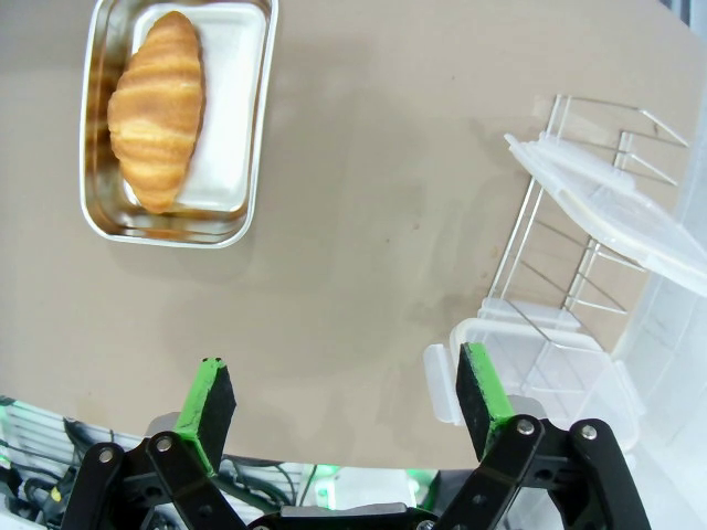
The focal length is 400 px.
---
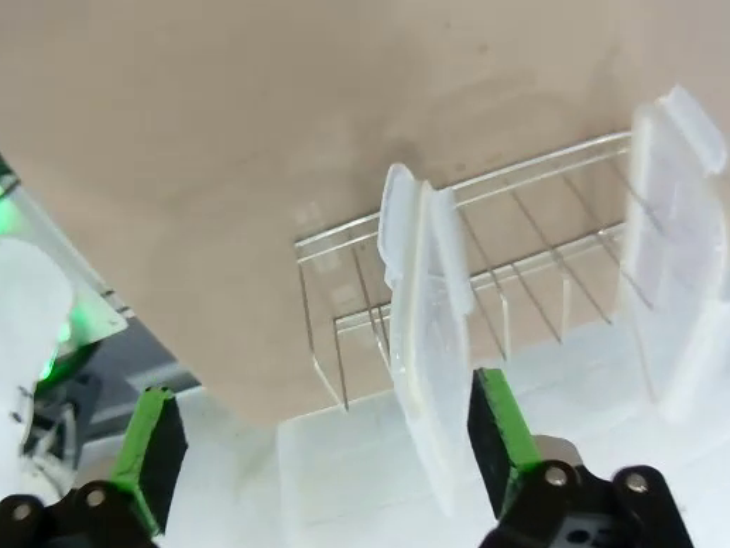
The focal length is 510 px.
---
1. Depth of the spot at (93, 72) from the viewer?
~0.250m
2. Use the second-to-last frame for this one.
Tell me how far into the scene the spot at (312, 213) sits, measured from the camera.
~0.306m
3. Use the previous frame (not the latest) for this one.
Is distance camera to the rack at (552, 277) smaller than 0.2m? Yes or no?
No
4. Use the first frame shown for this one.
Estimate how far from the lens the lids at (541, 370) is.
~0.320m
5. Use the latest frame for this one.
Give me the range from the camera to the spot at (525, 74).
~0.288m
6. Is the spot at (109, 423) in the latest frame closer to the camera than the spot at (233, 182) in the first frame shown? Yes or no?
No
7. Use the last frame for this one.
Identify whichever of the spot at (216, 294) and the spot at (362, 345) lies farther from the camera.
The spot at (362, 345)
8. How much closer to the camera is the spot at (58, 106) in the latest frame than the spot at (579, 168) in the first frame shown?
0.056m
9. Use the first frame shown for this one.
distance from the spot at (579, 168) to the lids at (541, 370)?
~0.183m
